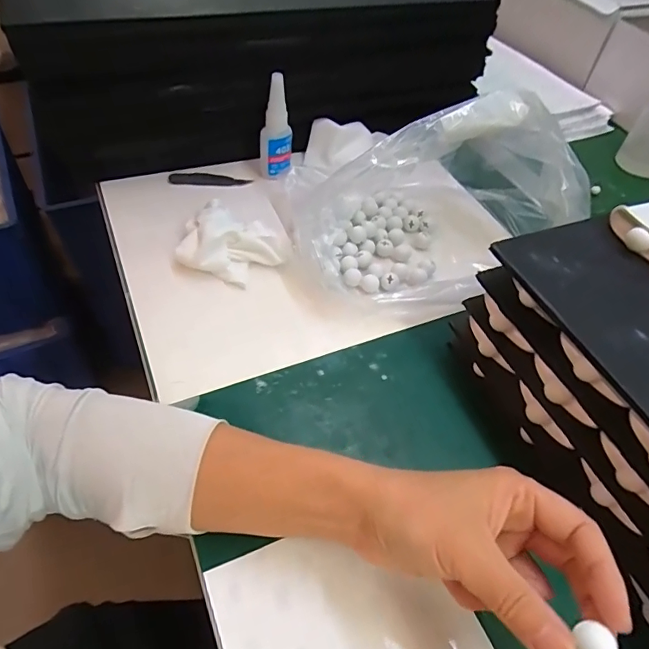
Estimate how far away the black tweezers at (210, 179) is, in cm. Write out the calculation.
Edge pixels: (167, 178), (253, 181)
True size across the view ≈ 8.8 cm
Apparent size = √((253 − 167)² + (181 − 178)²) = 86 px
Focal length ≈ 480 px
Distance = focal length × true size ÷ apparent size = 480 × 8.8 ÷ 86 = 49.1 cm
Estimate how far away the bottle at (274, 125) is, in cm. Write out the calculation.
Edge pixels: (276, 72), (276, 178)
True size across the view ≈ 10.8 cm
Apparent size = 178 − 72 = 106 px
Distance = focal length × true size ÷ apparent size = 480 × 10.8 ÷ 106 = 48.9 cm
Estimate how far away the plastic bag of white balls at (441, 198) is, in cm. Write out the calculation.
Edge pixels: (321, 283), (562, 132)
True size across the view ≈ 25.3 cm
Apparent size = √((562 − 321)² + (283 − 132)²) = 284 px
Distance = focal length × true size ÷ apparent size = 480 × 25.3 ÷ 284 = 42.8 cm
